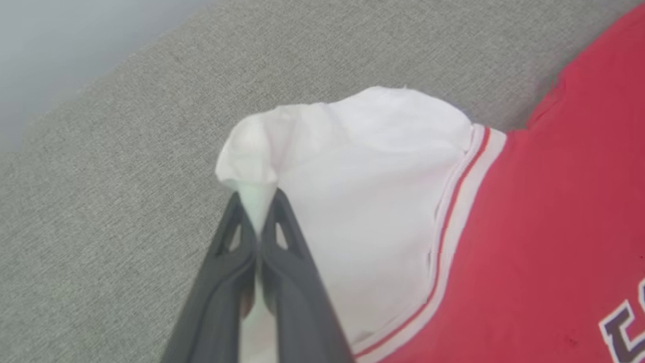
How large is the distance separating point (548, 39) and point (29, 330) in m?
0.346

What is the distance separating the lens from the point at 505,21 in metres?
0.263

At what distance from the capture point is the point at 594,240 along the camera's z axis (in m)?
0.207

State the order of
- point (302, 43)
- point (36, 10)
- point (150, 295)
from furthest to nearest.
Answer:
point (36, 10) > point (302, 43) > point (150, 295)

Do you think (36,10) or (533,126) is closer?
(533,126)

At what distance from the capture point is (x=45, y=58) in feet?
1.115

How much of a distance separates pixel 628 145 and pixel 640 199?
32 mm

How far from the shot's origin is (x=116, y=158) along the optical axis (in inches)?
8.71

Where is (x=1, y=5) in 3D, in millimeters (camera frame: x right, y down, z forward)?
(-269, -149, 281)

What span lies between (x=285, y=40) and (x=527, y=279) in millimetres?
199

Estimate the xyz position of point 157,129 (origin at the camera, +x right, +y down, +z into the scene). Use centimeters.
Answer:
(-10.3, -3.3, 23.0)

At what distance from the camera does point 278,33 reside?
262mm

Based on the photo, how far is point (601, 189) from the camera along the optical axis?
21.6 cm

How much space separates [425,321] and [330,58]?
0.538ft

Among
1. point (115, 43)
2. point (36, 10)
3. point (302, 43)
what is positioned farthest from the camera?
point (115, 43)

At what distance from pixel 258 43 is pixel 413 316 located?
0.193m

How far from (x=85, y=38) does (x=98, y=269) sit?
0.897 ft

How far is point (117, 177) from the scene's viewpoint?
0.707 ft

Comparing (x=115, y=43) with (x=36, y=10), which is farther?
(x=115, y=43)

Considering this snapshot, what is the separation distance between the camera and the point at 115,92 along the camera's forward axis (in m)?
0.246

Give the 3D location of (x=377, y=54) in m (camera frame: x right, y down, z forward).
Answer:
(0.035, -0.082, 0.251)

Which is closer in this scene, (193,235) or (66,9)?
(193,235)

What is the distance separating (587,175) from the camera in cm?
21.7
